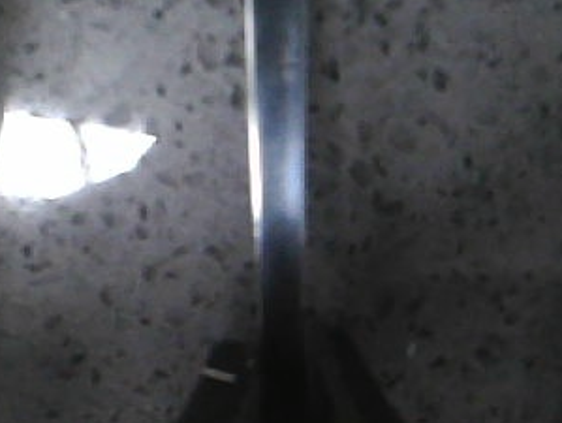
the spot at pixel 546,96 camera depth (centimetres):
12
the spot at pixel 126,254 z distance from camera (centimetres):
12
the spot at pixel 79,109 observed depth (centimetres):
12
